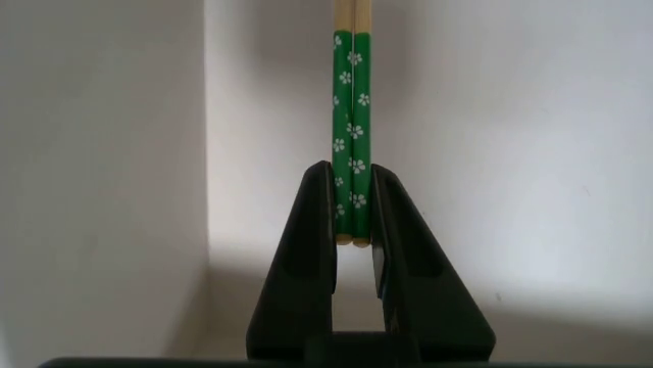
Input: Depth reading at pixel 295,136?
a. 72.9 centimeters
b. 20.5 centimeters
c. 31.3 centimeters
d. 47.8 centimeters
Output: b
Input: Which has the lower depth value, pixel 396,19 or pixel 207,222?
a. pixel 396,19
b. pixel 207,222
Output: a
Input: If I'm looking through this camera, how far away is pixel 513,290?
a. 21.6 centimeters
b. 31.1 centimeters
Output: a
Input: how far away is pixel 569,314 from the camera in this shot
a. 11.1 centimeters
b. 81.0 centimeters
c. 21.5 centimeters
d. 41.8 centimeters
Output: c
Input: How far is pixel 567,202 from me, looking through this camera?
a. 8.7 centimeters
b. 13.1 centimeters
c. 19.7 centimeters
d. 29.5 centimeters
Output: c
